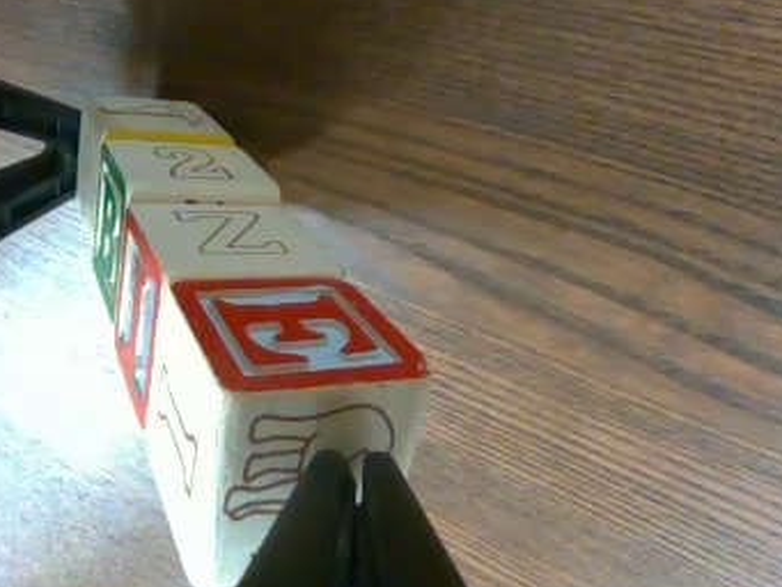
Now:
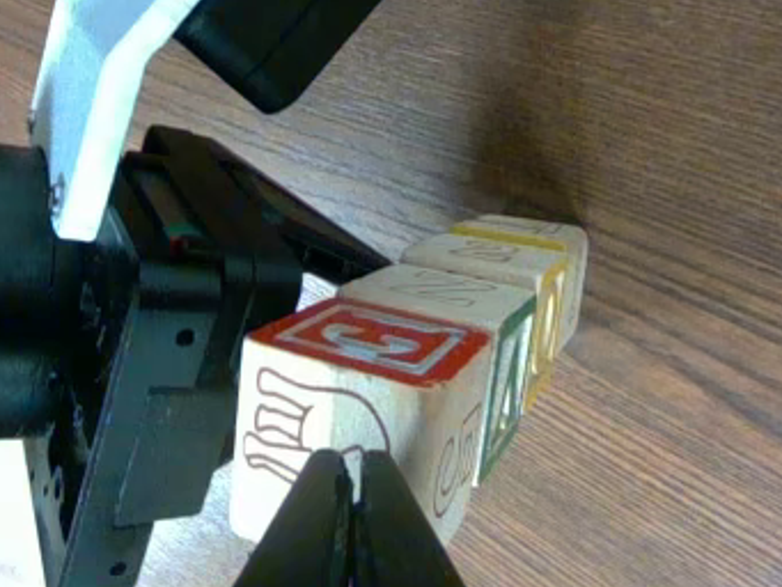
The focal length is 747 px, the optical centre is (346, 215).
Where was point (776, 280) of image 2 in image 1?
[502, 143]
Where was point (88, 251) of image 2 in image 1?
out of view
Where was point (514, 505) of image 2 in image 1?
hidden
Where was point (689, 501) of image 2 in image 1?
[457, 395]
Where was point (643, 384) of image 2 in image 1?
[395, 279]
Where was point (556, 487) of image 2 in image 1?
hidden
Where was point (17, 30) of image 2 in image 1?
out of view
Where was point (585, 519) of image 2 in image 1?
hidden
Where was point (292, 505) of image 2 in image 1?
on the gripper
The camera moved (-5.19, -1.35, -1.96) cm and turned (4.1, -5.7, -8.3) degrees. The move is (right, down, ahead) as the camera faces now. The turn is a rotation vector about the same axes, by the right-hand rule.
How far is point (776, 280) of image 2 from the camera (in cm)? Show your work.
Same point in image 1: (502, 143)
Lens distortion: small
Corrected for the turn = (502, 143) rotated by (-4.1, 5.7, 8.3) degrees = (586, 225)
Shift in x = 586 − 776 = -190 px
Pixels from centre = 586 − 346 = 240 px
Depth = (focal length × move right − pixels from centre × move ahead) / shift = (747 × (-5.19) − 240 × (-1.96)) / (-190) = (-3876.93 − (-470.4)) / (-190) = -3406.53 / (-190) = 17.9 cm
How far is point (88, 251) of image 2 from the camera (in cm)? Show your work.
Same point in image 1: out of view, so can't triangulate
Estimated depth ≈ 13.5 cm
